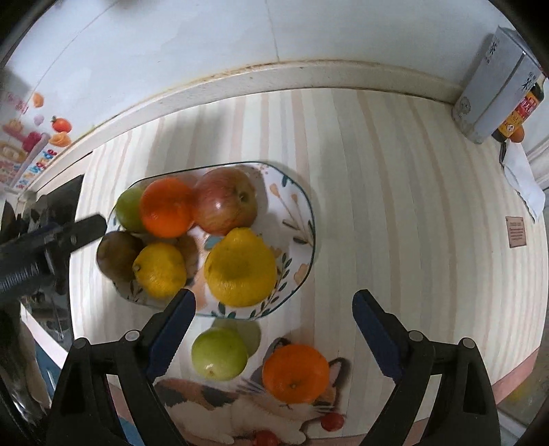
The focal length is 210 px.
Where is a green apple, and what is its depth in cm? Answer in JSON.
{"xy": [218, 352], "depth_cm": 15.7}
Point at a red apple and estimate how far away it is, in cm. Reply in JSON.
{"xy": [225, 203], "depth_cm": 16.8}
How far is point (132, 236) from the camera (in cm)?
20.8
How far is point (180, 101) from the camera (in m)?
0.266
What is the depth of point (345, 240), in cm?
21.0
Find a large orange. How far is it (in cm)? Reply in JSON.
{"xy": [296, 372], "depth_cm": 15.2}
